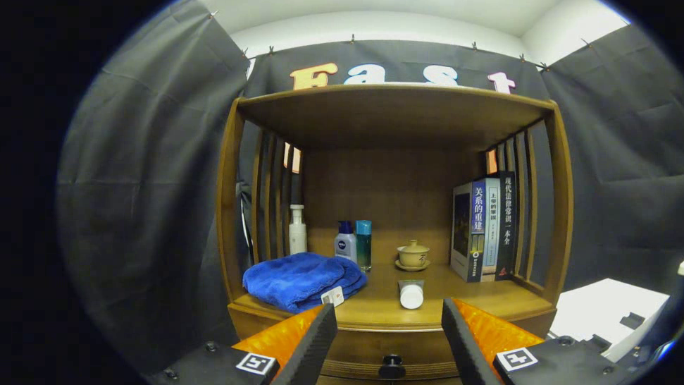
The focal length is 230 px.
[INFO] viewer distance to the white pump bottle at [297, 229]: 606 millimetres.
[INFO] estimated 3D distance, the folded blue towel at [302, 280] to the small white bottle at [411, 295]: 181 millimetres.
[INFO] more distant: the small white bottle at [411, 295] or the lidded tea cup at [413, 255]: The lidded tea cup.
